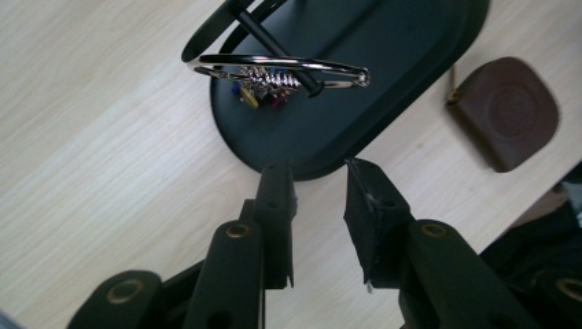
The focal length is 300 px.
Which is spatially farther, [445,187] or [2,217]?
[445,187]

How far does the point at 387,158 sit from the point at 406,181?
0.114 feet

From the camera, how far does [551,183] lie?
0.35 meters

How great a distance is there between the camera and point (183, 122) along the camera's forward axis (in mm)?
274

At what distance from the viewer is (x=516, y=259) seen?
0.40 metres

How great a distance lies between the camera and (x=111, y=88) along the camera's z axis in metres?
0.26

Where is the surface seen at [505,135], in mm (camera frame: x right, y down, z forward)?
(218, -30, 300)

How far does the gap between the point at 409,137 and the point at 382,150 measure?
33 mm

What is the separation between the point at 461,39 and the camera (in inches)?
11.88

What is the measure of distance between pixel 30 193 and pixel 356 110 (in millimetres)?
308

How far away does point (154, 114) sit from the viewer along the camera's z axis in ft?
0.88

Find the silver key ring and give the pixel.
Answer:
(277, 63)

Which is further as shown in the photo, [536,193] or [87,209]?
[536,193]

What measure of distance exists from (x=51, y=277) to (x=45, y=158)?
11.1cm

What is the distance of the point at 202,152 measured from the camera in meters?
0.28

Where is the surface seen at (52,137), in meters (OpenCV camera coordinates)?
(-0.208, -0.024, 0.258)

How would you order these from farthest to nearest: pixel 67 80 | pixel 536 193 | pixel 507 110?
pixel 536 193 → pixel 507 110 → pixel 67 80

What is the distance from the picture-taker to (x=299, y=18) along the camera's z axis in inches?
10.86
